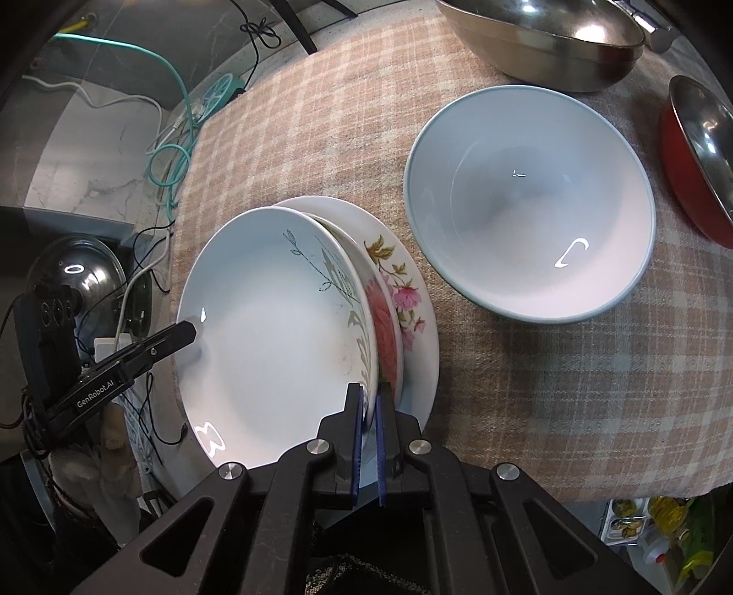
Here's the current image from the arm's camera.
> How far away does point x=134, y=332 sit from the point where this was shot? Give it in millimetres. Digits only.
432
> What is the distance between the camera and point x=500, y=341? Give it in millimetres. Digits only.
146
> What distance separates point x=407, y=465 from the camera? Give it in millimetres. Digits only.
75
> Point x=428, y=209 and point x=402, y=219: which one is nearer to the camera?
point x=428, y=209
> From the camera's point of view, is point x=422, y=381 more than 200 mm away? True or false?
False
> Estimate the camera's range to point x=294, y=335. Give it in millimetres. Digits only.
169
